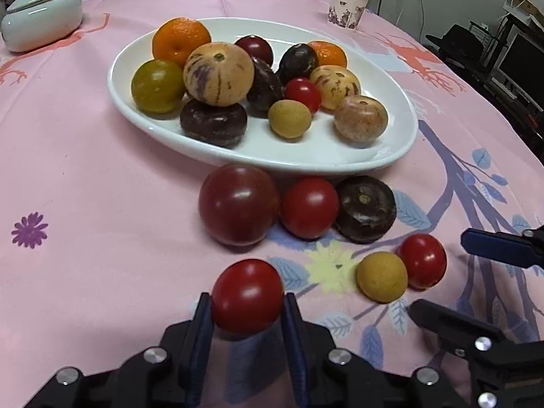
If both were the same real size, which would look bigger in the photo: the large dark red tomato at [238, 204] or the paper cup?
Options: the large dark red tomato | the paper cup
=> the large dark red tomato
If the lens is focused on the paper cup, should I tell the photographer to turn the focus farther or nearer to sharpen the dark brown flat fruit at [365, 209]?
Options: nearer | farther
=> nearer
To push the paper cup closer to the large dark red tomato at [238, 204], which way in the camera image should the gripper shove it, left or right?
Options: right | left
=> left
For someone facing the camera, would it be right to tell them the large dark red tomato at [238, 204] is on their right compared to the paper cup?
Options: yes | no
=> yes
